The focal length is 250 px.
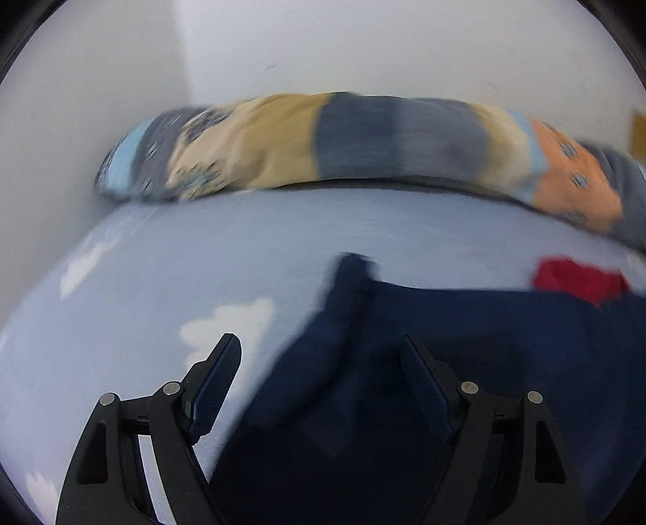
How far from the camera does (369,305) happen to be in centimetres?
17.8

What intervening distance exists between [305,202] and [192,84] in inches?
34.28

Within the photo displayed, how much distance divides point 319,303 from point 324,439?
101 mm

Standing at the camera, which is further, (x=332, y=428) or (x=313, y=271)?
(x=313, y=271)

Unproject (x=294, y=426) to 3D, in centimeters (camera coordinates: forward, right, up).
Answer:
(11.9, -1.5, -8.7)

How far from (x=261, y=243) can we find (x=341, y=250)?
0.088 m

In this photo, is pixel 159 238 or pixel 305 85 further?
pixel 305 85

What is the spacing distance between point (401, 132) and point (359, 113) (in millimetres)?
61

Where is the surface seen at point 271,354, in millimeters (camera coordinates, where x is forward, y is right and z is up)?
(158, -33, -57)

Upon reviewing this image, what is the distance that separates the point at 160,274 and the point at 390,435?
272 mm

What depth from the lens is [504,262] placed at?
0.198 meters

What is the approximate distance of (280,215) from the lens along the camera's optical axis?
0.305 meters

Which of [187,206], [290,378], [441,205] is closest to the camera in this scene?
[290,378]

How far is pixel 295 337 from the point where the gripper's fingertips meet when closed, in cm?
4.2

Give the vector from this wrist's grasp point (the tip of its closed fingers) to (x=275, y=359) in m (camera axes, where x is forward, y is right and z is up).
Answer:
(0.024, -0.029, -0.024)

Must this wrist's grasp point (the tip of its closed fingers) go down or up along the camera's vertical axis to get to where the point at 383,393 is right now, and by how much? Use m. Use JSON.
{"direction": "down", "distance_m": 0.036}

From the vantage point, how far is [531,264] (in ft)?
0.625

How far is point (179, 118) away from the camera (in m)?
0.371

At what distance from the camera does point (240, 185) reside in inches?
14.07

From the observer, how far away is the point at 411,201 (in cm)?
29.8

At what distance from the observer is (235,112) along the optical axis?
0.334 m

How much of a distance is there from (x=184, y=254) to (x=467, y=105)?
453mm

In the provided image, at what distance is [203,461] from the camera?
0.100 m

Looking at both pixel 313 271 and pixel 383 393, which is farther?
pixel 313 271

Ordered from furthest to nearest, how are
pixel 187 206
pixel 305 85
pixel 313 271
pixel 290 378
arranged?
pixel 305 85 → pixel 187 206 → pixel 313 271 → pixel 290 378

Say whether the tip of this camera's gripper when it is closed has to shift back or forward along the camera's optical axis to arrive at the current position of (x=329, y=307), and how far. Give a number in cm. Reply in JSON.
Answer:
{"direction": "forward", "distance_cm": 5.0}

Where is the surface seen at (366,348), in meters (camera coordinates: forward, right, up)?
(0.153, 0.029, -0.051)
